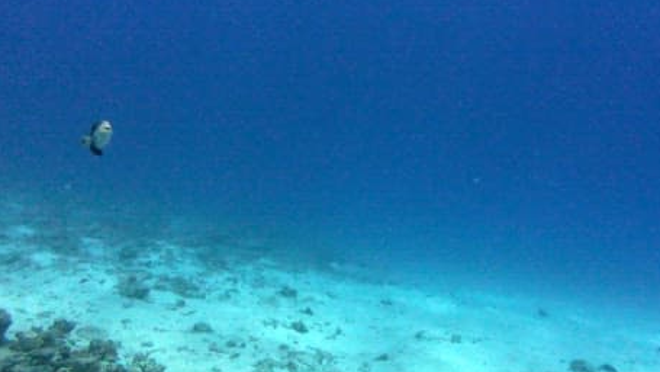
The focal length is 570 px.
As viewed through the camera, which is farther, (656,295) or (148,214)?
(656,295)

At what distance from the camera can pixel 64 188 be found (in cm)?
4271

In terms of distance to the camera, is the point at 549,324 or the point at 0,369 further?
the point at 549,324

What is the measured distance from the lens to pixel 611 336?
24302mm

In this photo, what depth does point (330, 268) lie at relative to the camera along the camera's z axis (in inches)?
1144

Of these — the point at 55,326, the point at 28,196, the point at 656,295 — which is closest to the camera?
the point at 55,326

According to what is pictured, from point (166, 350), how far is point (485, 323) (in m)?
13.7

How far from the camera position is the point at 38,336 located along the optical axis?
10533mm

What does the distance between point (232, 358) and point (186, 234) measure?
1837cm

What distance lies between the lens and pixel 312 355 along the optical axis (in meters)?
14.5

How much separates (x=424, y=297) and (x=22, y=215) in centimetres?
1891

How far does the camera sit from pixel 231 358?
1304 centimetres

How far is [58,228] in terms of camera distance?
80.5 ft

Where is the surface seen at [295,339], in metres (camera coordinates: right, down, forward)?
(-0.96, 4.23, 15.59)

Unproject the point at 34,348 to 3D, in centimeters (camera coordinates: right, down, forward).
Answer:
(-531, 290, 1005)

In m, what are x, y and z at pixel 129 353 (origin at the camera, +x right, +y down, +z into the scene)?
(-4.29, 3.59, 12.04)

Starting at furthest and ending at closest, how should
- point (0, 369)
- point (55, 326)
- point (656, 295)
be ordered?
point (656, 295) → point (55, 326) → point (0, 369)

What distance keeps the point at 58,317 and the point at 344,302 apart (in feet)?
34.8

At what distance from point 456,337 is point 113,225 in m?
18.3

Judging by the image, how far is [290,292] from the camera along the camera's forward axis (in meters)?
20.6

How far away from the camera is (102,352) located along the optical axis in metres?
10.5

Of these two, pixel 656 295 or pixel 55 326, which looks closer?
pixel 55 326

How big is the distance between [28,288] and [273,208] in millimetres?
44373
